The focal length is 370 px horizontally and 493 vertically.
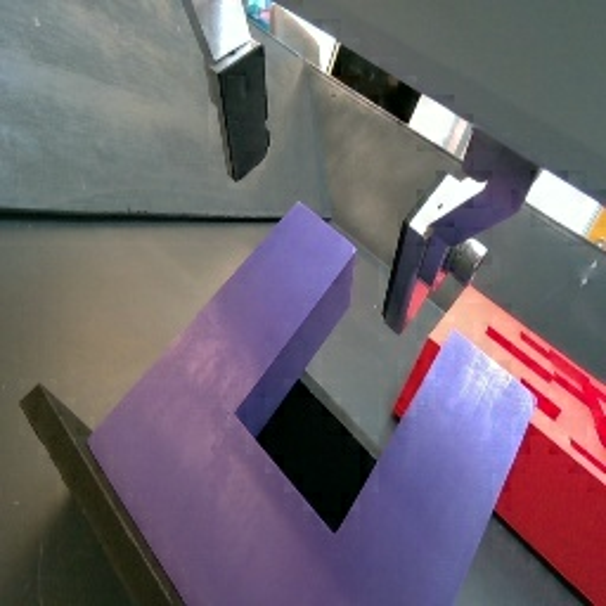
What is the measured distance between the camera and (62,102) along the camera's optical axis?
10.08 inches

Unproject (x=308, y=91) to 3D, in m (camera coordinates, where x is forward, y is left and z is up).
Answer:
(0.598, -0.021, 0.258)

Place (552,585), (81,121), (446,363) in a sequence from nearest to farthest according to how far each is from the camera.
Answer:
(446,363) < (552,585) < (81,121)

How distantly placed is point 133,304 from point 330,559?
17.2cm

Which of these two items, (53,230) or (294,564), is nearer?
(294,564)

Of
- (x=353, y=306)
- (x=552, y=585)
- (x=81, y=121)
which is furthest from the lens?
(x=353, y=306)

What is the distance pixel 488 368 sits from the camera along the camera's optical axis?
0.375ft

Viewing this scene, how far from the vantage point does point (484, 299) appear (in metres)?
0.41

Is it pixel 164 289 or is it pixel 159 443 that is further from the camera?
pixel 164 289

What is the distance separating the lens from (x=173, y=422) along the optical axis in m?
0.11

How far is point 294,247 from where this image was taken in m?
0.14

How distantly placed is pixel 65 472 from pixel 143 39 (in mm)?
322

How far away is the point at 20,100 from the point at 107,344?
145mm

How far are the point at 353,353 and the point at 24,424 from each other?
0.740 ft

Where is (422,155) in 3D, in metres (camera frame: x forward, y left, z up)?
(0.538, -0.184, 0.162)

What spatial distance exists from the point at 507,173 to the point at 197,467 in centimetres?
9.9

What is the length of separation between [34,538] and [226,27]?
14.6cm

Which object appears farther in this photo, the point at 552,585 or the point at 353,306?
the point at 353,306

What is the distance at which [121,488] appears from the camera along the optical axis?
10.5cm

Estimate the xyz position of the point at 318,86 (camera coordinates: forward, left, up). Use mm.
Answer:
(609, -37, 269)

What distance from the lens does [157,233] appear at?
0.977 ft

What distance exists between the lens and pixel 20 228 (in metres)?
0.22

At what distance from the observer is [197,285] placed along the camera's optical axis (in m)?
0.27
